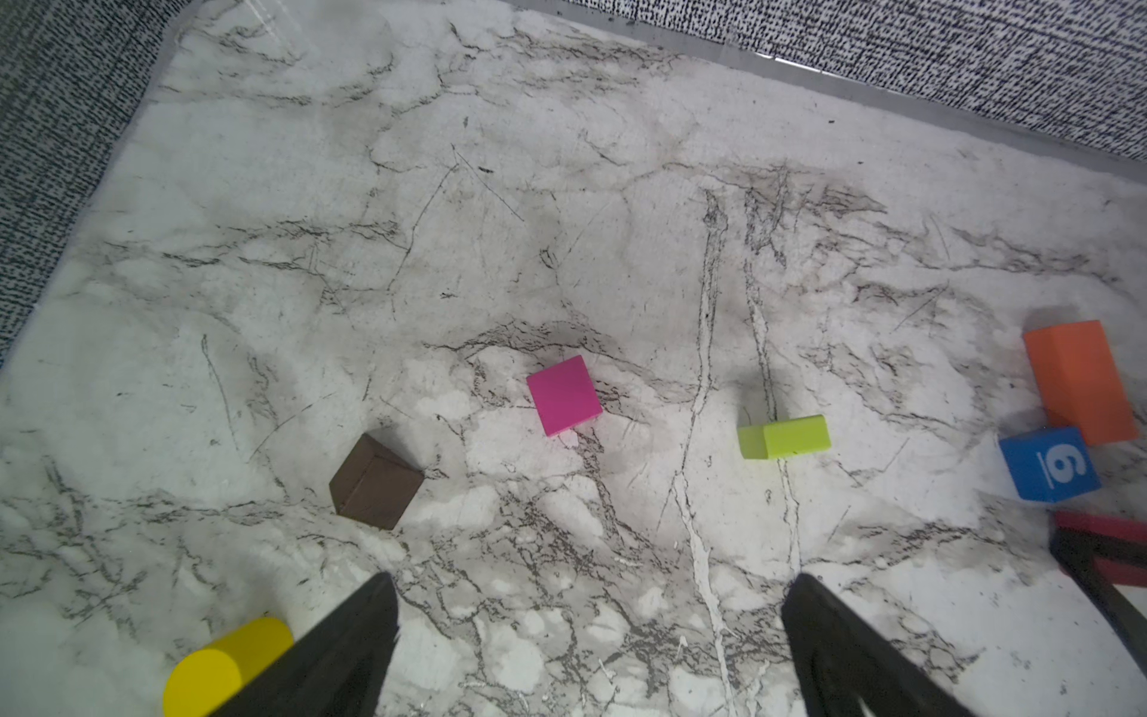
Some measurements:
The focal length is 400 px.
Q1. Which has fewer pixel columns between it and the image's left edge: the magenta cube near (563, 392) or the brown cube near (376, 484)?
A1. the brown cube

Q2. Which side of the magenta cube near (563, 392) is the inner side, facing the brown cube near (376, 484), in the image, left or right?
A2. left

